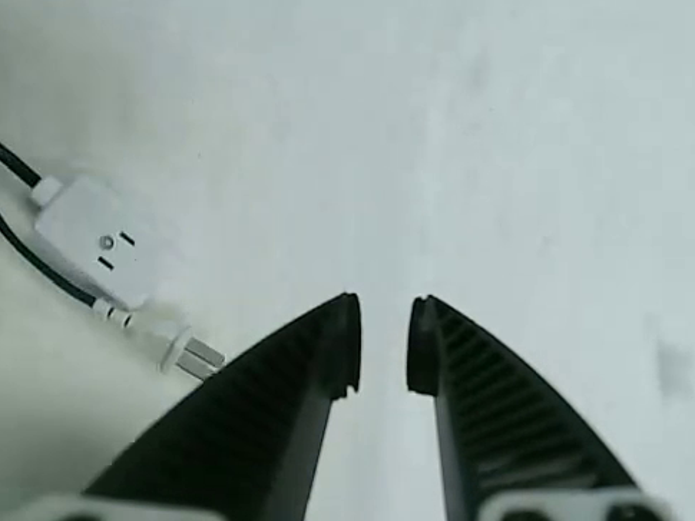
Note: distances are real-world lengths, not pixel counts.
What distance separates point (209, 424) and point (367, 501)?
20.4 centimetres

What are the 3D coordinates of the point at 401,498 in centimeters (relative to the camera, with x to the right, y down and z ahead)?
(2.4, 10.4, 28.5)

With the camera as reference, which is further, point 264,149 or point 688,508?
point 688,508

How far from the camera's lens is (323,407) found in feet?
0.388

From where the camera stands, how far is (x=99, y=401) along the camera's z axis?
0.884 feet

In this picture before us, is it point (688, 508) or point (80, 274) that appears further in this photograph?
point (688, 508)

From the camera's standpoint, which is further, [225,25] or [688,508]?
[688,508]

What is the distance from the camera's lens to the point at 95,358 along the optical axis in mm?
267

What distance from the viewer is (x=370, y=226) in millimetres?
270

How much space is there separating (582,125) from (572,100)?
0.038 feet

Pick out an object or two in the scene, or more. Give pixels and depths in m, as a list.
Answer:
- white socket [98,241]: 0.241 m
- loose plug [165,345]: 0.250 m

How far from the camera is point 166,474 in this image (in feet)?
0.287

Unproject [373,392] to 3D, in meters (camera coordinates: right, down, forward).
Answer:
(0.011, 0.057, 0.278)

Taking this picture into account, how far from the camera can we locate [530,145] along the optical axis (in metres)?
0.272

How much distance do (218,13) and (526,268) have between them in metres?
0.165

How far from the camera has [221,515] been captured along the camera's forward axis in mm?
80

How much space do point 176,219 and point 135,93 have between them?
51 mm

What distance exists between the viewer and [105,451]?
0.890 feet
